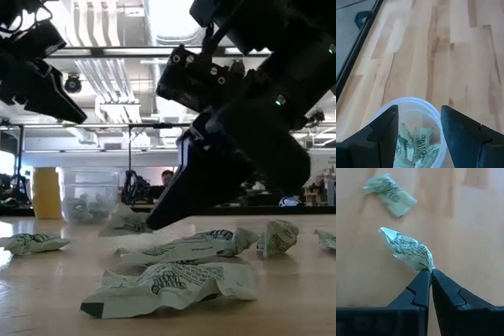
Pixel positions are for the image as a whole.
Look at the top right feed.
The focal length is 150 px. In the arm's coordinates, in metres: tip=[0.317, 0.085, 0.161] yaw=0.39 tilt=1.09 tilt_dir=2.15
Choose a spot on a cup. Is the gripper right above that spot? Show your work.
Cup: pixel (412, 133)
Spot straight below the gripper: (439, 145)
Offset right in the image ~ -0.054 m
Offset up in the image ~ 0.050 m
Image right, in the arm's axes = (cos(yaw), sin(yaw)) = (cos(0.39), sin(0.39)) = (0.925, 0.380)
Image up, in the arm's axes = (-sin(yaw), cos(yaw)) = (-0.380, 0.925)
Move = offset right * image right + offset up * image up = -0.054 * (0.925, 0.380) + 0.050 * (-0.380, 0.925) = (-0.069, 0.026) m
Target = tip + move = (0.317, 0.085) + (-0.069, 0.026) = (0.248, 0.111) m
Length of the move = sqrt((-0.069)**2 + 0.026**2) = 0.074 m
Lined up (within 0.02 m)? 0.074 >= 0.02, so no
